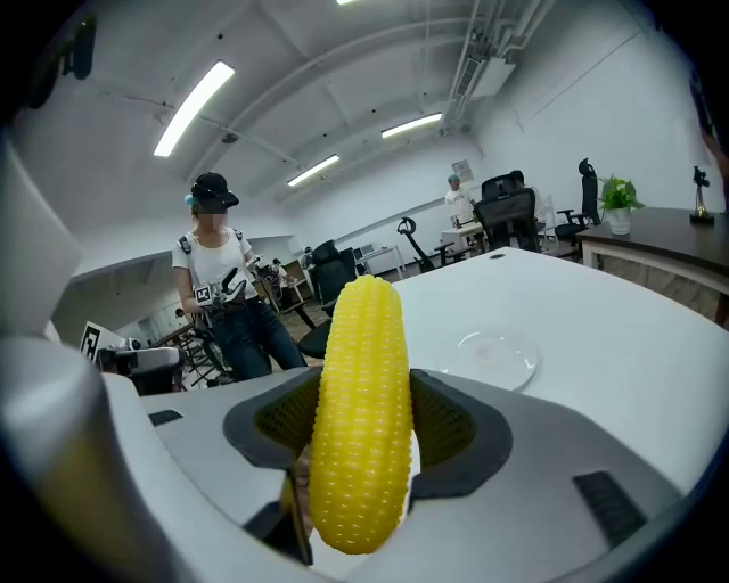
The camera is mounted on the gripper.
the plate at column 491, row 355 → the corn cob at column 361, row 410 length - 0.8 ft
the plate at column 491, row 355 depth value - 0.7 ft
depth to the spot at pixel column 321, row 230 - 16.3 ft
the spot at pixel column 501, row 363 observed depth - 0.6 ft
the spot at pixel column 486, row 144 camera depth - 9.3 ft
